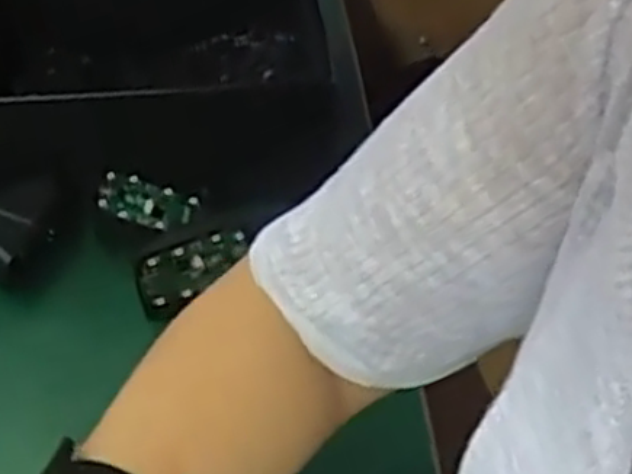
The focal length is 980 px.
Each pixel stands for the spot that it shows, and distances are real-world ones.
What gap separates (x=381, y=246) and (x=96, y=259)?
0.257m

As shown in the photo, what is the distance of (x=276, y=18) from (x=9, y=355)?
0.315 m

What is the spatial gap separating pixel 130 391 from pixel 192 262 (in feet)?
0.531

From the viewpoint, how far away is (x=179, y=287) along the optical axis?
1.734 ft

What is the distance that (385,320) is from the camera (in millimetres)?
346

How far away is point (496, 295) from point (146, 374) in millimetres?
134

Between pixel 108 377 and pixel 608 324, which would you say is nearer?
pixel 608 324

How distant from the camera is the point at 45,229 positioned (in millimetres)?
542

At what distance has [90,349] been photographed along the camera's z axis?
20.21 inches

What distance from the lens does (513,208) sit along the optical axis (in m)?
0.298

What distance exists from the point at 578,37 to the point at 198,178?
32.3 cm

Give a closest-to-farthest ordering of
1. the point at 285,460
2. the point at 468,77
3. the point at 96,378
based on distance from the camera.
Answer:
the point at 468,77
the point at 285,460
the point at 96,378

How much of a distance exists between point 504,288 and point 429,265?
2.4 centimetres

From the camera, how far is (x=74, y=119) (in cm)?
53.8

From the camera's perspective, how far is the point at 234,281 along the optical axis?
1.277 feet

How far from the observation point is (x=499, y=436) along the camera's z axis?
0.268m

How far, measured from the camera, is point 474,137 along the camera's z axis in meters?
0.301

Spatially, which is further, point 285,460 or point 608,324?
point 285,460

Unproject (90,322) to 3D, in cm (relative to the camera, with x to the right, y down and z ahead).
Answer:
(-12.3, 4.6, 52.4)

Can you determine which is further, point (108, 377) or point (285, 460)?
point (108, 377)

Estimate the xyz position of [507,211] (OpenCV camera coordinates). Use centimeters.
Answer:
(5.5, -0.8, 30.0)

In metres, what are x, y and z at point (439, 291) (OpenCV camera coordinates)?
(0.039, 0.018, 0.330)

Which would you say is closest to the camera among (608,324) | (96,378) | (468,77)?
(608,324)
